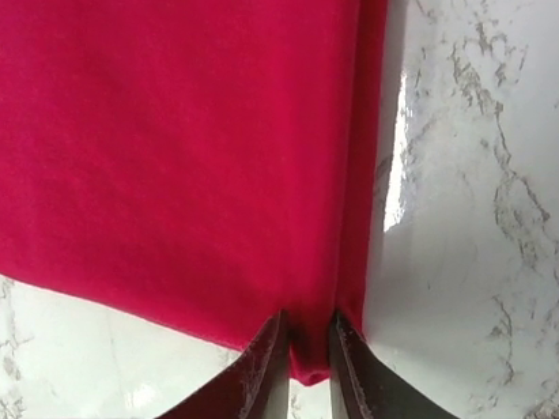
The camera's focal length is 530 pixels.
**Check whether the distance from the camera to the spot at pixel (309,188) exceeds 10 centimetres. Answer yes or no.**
Yes

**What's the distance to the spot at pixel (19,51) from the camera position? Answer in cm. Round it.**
About 18 centimetres

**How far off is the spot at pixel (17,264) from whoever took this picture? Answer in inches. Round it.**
About 8 inches

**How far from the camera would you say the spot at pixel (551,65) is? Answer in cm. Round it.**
About 11 centimetres

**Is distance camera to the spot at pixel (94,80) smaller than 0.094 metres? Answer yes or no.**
No

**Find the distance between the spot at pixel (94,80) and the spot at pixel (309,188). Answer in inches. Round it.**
About 3 inches

